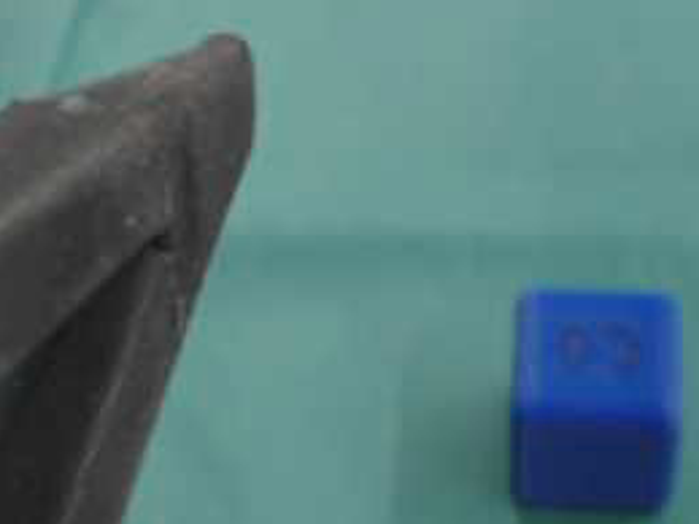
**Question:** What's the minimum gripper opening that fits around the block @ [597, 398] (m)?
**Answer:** 0.040 metres

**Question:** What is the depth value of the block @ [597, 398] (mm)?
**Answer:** 400 millimetres

